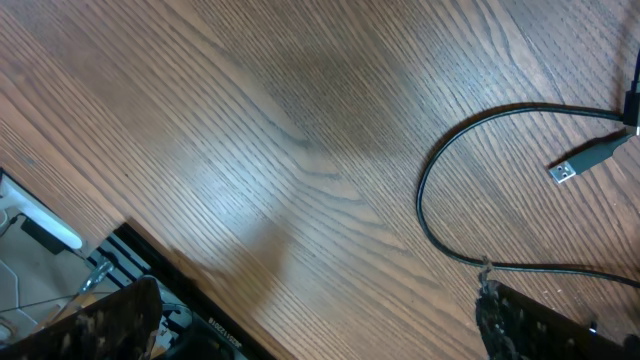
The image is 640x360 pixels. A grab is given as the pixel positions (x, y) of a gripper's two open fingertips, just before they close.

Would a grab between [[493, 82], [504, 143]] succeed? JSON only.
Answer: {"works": true}

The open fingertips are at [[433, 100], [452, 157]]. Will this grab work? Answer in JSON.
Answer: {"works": false, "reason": "misses"}

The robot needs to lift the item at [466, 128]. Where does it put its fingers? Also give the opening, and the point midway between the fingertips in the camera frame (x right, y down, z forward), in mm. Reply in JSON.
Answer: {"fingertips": [[500, 94], [505, 128]], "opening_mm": 26, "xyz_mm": [131, -50, 232]}

